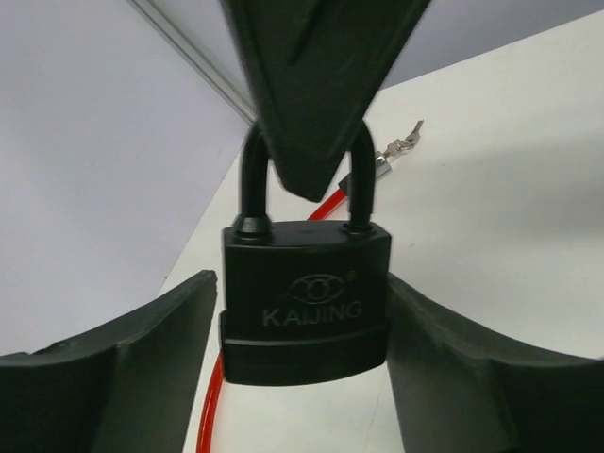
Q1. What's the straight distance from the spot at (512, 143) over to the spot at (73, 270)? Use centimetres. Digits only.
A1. 58.4

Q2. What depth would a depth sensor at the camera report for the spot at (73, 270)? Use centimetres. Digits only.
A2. 53.5

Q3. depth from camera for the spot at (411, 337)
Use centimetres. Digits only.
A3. 10.3

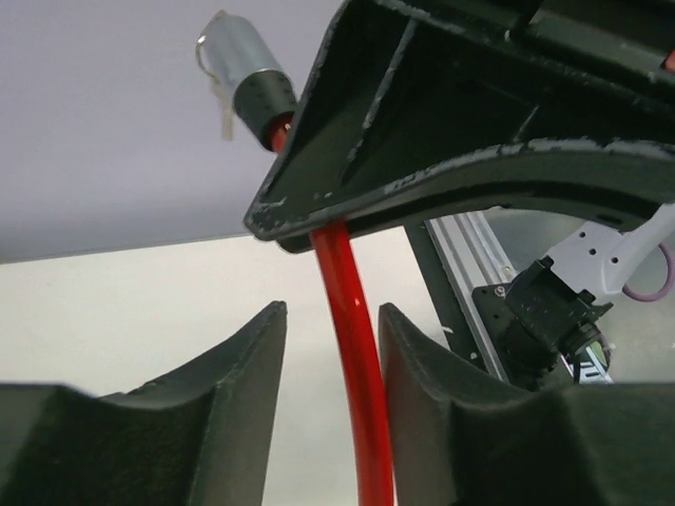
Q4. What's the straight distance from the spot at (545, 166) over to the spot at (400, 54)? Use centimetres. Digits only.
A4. 4.6

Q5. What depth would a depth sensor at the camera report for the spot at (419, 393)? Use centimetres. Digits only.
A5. 8.4

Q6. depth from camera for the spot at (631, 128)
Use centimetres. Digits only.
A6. 8.9

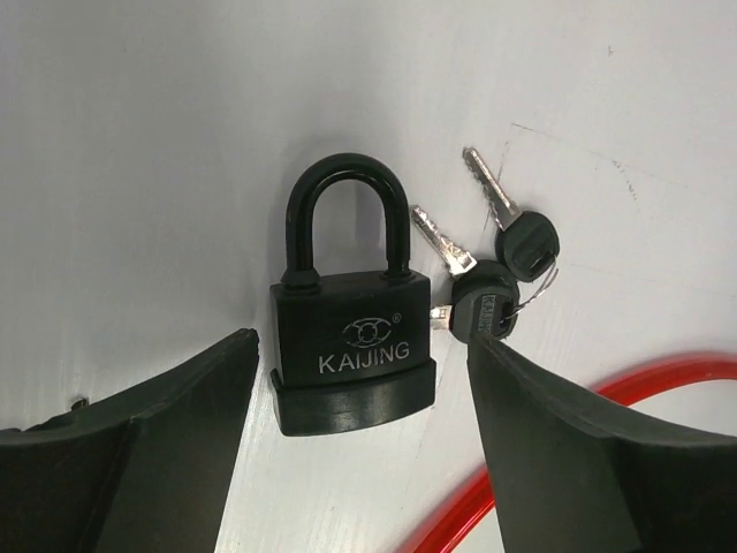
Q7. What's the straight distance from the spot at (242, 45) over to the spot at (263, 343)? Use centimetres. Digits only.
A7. 9.4

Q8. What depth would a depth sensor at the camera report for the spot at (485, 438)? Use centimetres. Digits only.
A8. 13.0

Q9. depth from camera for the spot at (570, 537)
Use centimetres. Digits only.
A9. 7.7

